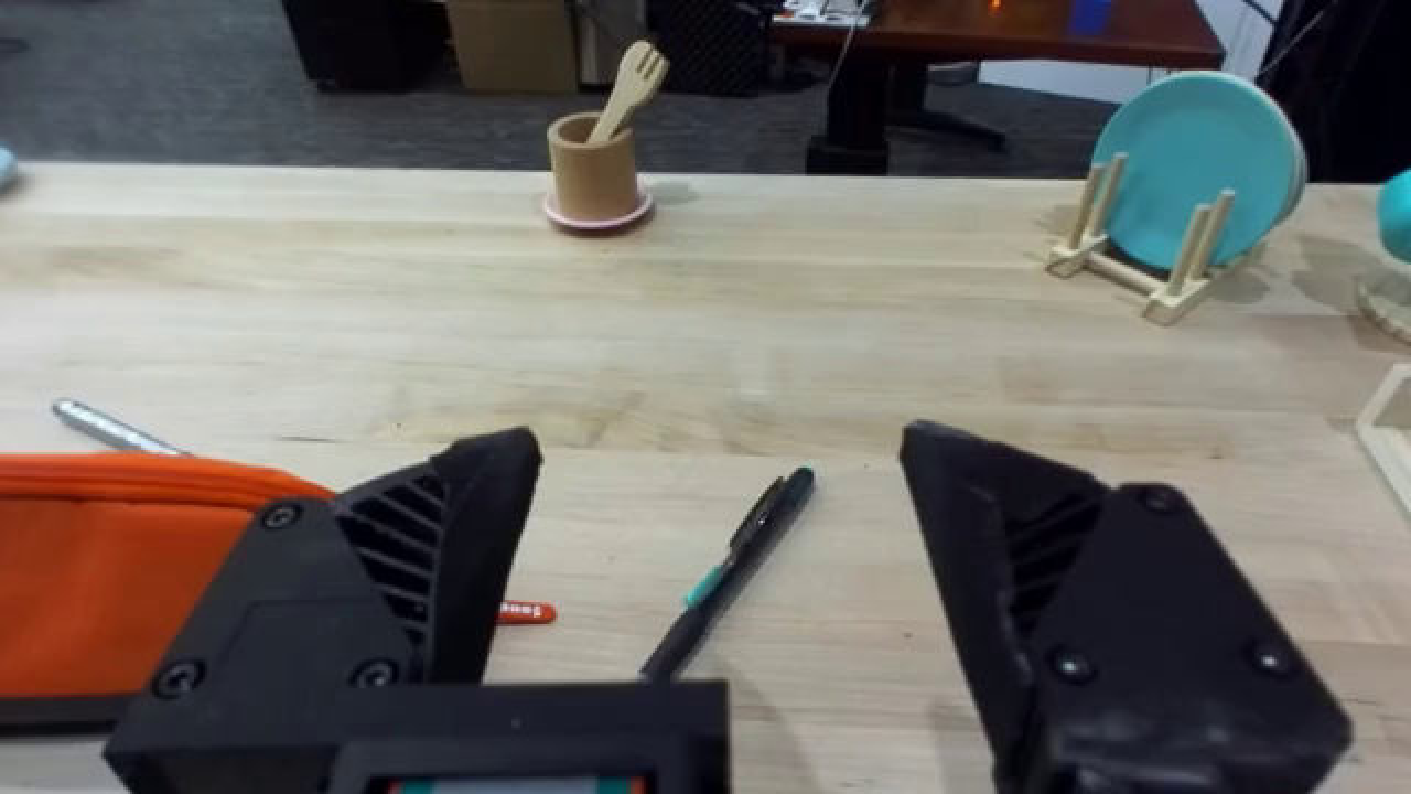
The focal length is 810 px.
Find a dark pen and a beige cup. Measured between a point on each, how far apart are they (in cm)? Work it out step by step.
Dark pen: pixel (772, 517), depth ≈ 35.6 cm
Beige cup: pixel (596, 166), depth ≈ 54.3 cm
Gap in the image plane ≈ 23.1 cm
Depth gap = 54.3 − 35.6 = 18.7 cm
Distance = √(gap in the image plane² + depth gap²) = √(23.1² + 18.7²) = 29.7 cm
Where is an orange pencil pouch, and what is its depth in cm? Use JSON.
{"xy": [124, 521], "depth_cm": 26.9}
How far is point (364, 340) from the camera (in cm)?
47.6
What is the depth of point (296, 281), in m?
0.53
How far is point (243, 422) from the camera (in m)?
0.42
